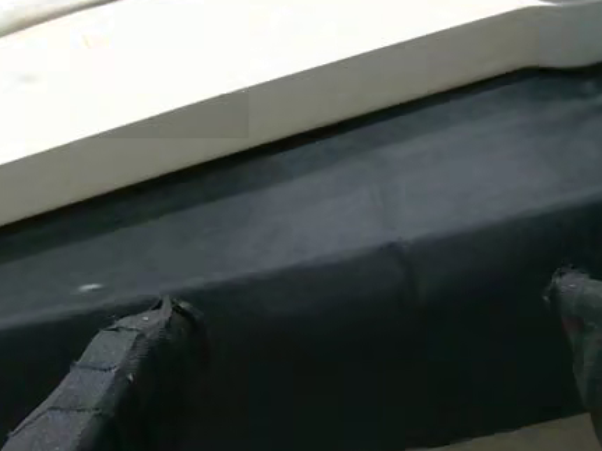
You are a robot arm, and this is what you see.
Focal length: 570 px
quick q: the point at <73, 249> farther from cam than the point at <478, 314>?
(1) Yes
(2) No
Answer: 1
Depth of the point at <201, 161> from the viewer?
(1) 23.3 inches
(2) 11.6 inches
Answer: 2
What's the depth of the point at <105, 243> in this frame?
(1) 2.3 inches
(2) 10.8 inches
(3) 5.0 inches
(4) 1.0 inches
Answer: 2
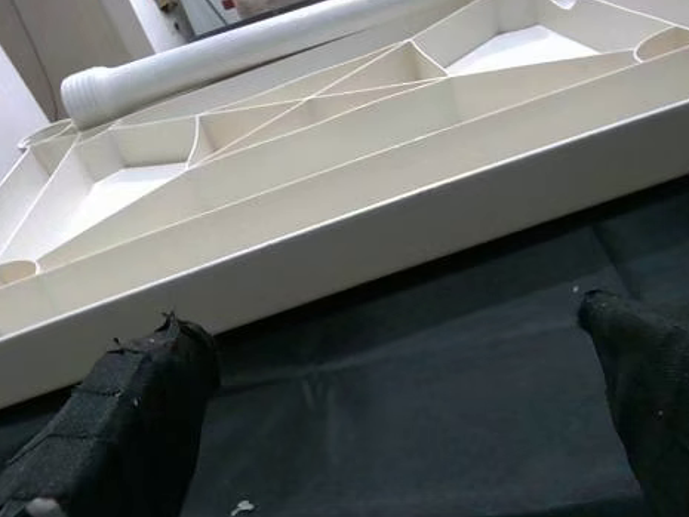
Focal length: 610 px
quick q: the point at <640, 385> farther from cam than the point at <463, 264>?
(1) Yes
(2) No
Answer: 2
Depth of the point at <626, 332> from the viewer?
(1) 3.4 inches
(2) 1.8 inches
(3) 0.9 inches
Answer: 1
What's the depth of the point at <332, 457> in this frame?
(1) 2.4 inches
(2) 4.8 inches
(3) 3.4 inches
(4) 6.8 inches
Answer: 4
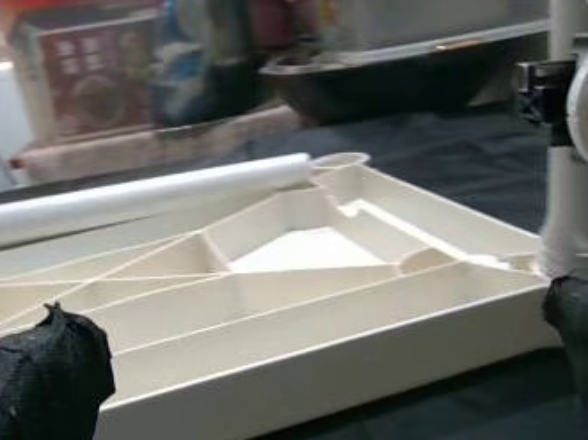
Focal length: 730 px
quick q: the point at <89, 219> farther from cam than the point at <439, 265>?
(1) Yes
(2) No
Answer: 1
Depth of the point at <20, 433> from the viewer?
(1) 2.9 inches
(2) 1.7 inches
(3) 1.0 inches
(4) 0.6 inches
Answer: 1
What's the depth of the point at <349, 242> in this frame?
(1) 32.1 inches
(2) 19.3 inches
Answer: 2
